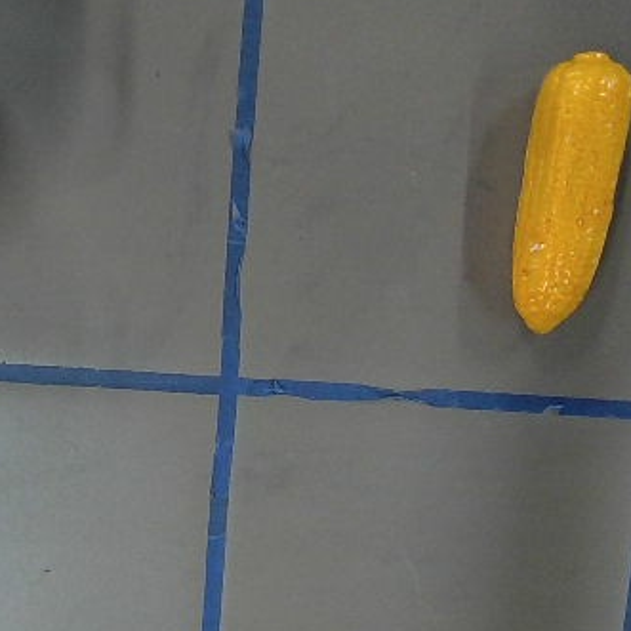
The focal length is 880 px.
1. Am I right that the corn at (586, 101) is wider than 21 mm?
Yes.
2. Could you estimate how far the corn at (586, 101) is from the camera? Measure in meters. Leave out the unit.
0.42
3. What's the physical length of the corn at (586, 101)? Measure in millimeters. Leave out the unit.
138
